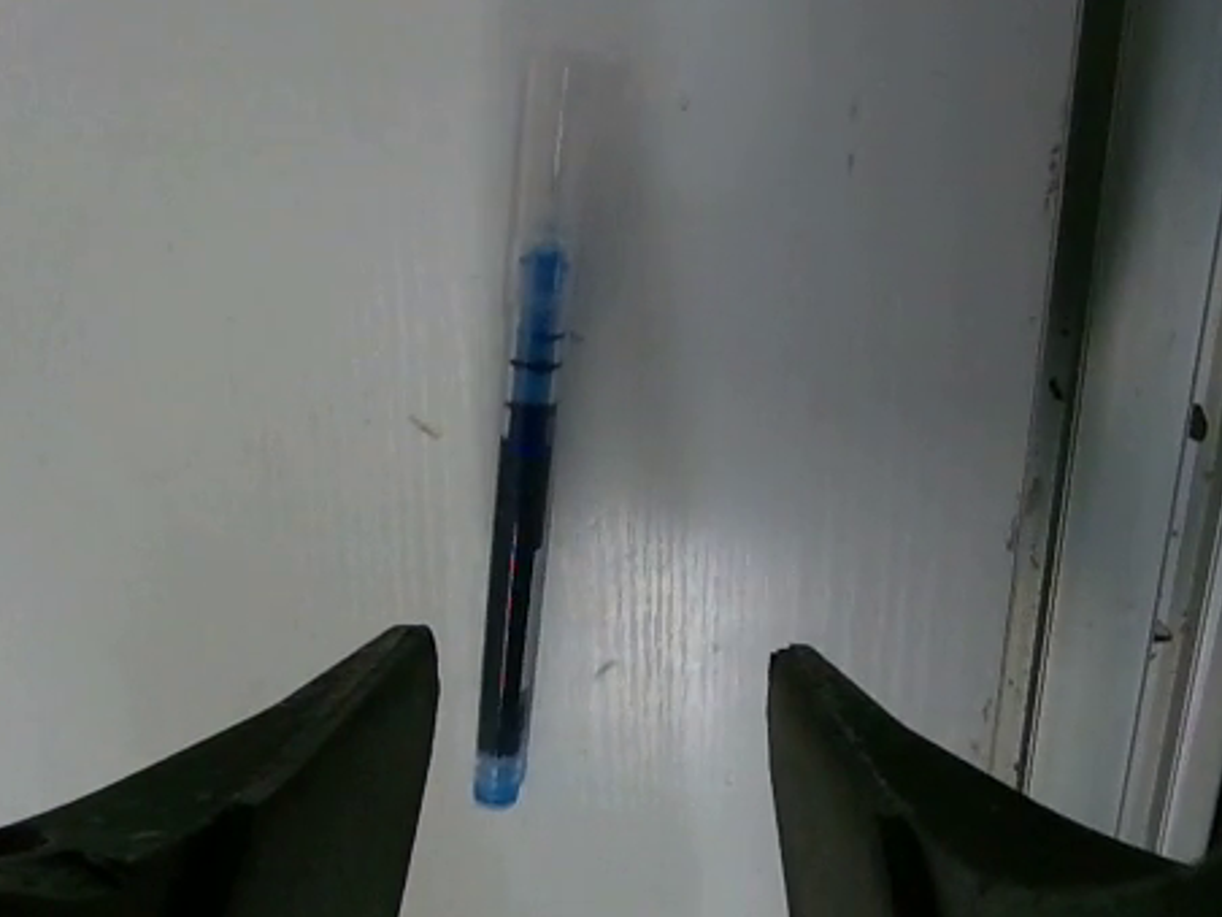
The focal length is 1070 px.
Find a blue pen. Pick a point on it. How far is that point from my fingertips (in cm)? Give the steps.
Where the fingertips would meet: pixel (594, 661), depth ≈ 14.9 cm
Blue pen: pixel (539, 215), depth ≈ 17.9 cm
Ahead = object depth - fingertip depth = 17.9 - 14.9 = 3.0 cm
Right of the fingertips ≈ -1.1 cm
Down from the fingertips ≈ -7.2 cm
Distance = sqrt(ahead^2 + right^2 + down^2) = sqrt(3.0^2 + (-1.1)^2 + (-7.2)^2) = 7.9 cm
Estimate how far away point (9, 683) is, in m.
0.23
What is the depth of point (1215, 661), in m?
0.19
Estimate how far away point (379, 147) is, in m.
0.18
